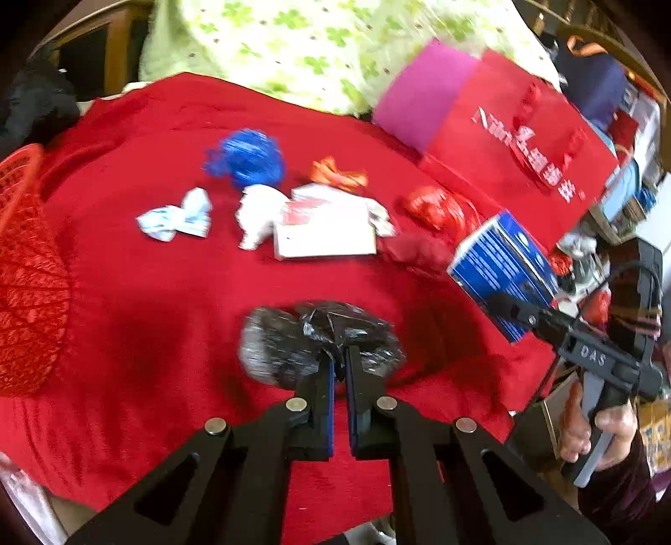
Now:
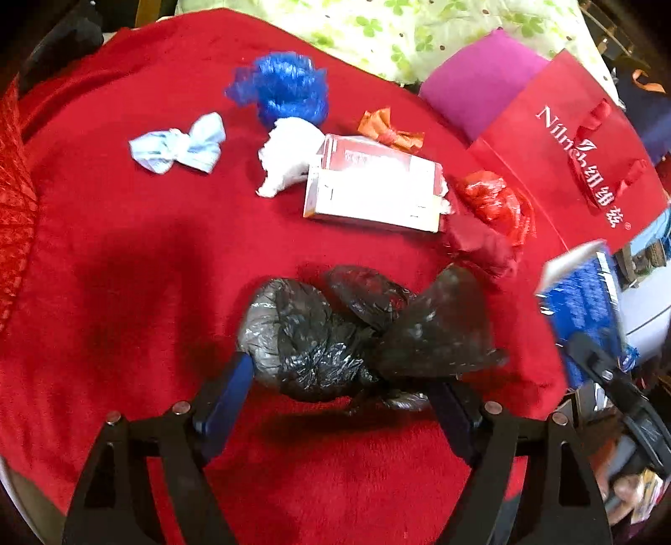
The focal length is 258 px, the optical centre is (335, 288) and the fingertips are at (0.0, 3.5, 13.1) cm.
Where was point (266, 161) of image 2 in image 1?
[244, 223]
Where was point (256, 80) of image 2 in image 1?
[225, 159]
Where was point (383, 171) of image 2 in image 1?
[326, 219]
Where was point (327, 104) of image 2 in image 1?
[283, 164]
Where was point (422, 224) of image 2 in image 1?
[363, 249]
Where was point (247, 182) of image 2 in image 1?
[231, 239]
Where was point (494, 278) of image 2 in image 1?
[437, 276]
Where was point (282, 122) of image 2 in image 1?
[249, 190]
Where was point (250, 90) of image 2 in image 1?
[222, 167]
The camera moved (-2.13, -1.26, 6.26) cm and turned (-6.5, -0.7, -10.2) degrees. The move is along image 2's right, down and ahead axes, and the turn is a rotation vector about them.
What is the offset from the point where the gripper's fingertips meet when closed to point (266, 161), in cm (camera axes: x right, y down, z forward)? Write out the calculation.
Same point in image 1: (244, 223)
Lens distortion: too large to triangulate
Depth by eye ≈ 16.0 cm
Right of the camera ≈ -4.8 cm
Down from the camera ≈ -8.8 cm
Offset = (right, down, depth) - fingertips = (-4.8, -8.8, 16.0) - (0.0, 3.5, 13.1) = (-4.8, -12.3, 2.9) cm
Between the fingers? no
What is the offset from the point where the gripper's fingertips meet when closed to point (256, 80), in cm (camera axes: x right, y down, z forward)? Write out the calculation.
Same point in image 1: (225, 159)
Lens distortion: too large to triangulate
Depth by eye ≈ 14.4 cm
Right of the camera ≈ -6.1 cm
Down from the camera ≈ -16.1 cm
Offset = (right, down, depth) - fingertips = (-6.1, -16.1, 14.4) - (0.0, 3.5, 13.1) = (-6.1, -19.6, 1.3) cm
Between the fingers? no
